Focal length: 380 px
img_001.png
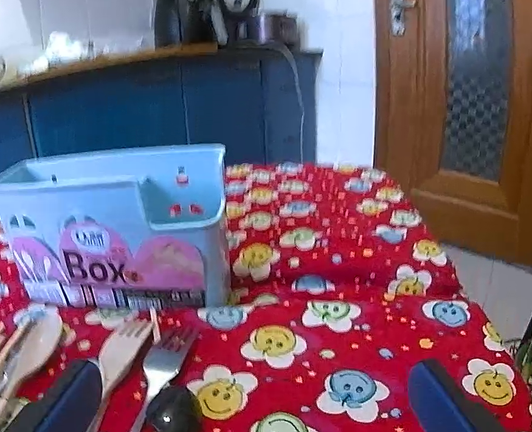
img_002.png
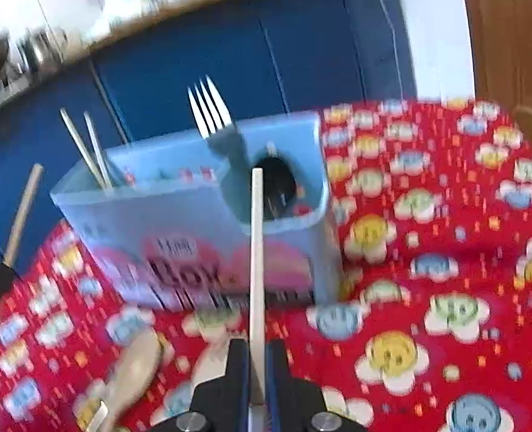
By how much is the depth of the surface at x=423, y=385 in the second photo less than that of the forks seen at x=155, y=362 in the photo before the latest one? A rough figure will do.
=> 3 cm
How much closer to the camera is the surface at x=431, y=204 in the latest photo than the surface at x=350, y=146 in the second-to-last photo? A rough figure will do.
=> 135 cm
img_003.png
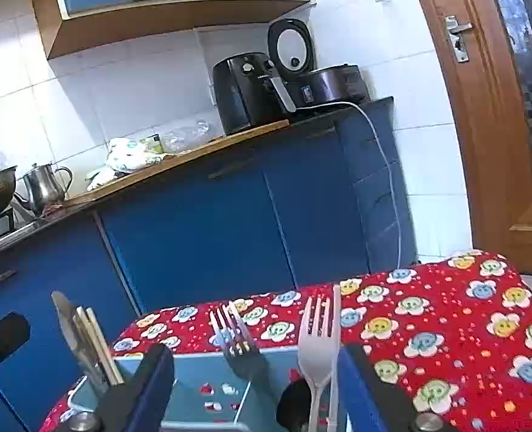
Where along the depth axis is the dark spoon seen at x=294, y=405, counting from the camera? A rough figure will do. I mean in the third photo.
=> 21 cm
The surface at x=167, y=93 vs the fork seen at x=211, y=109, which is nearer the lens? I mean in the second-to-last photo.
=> The fork seen at x=211, y=109
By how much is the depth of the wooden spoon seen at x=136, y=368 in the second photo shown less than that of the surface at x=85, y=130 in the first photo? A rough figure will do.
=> 60 cm
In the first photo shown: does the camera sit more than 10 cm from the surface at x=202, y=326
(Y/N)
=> Y
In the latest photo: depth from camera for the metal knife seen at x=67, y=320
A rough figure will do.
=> 25 cm
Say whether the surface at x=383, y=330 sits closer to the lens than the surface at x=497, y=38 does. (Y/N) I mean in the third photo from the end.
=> Y
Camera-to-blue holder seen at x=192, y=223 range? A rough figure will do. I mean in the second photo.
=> 21 cm
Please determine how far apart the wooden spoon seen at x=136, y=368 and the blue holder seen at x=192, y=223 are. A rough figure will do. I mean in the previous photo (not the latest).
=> 10 cm
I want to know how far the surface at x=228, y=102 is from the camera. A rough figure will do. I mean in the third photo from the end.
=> 120 cm
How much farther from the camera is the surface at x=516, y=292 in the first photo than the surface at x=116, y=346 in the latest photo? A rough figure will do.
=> 66 cm
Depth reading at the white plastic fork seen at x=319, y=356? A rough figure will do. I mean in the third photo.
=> 21 cm
